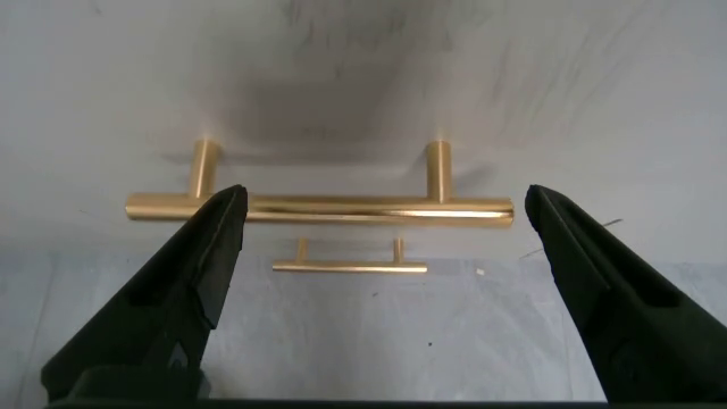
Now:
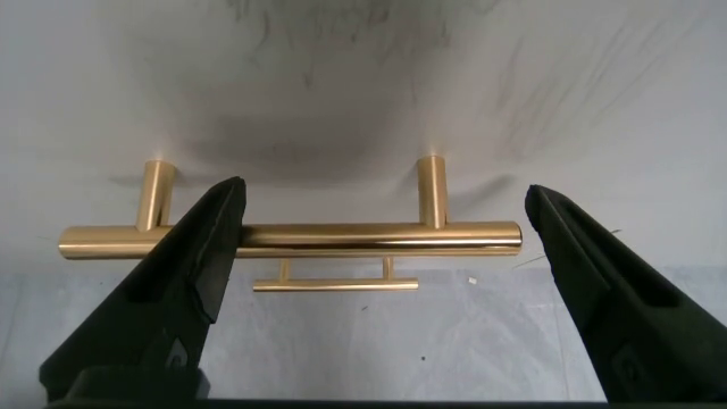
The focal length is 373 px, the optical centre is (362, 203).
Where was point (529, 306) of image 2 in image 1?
[535, 298]
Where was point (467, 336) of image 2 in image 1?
[473, 325]
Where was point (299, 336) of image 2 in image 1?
[312, 320]
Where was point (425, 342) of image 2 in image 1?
[432, 329]
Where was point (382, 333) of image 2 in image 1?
[391, 319]
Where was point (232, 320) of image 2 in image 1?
[249, 303]
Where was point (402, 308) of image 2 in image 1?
[411, 296]
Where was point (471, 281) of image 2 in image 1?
[479, 272]
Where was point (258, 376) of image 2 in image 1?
[272, 356]
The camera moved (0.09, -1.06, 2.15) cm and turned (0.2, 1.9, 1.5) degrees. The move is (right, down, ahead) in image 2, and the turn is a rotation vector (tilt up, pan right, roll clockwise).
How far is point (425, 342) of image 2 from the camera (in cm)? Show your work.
Same point in image 1: (432, 329)
Lens distortion: small
Corrected for the turn = (432, 329) rotated by (-0.2, -1.9, -1.5) degrees = (423, 328)
Parallax in y = 328 − 342 = -14 px
Pixels from centre = 328 − 203 = 125 px
Depth = (focal length × move down − pixels from centre × move ahead) / parallax = (373 × (-1.06) − 125 × 2.15) / (-14) = (-395.38 − 268.75) / (-14) = -664.13 / (-14) = 47.4 cm
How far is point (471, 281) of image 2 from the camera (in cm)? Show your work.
Same point in image 1: (479, 272)
Lens distortion: small
Corrected for the turn = (479, 272) rotated by (-0.2, -1.9, -1.5) degrees = (467, 270)
Parallax in y = 270 − 281 = -11 px
Pixels from centre = 270 − 203 = 67 px
Depth = (focal length × move down − pixels from centre × move ahead) / parallax = (373 × (-1.06) − 67 × 2.15) / (-11) = (-395.38 − 144.05) / (-11) = -539.43 / (-11) = 49.0 cm
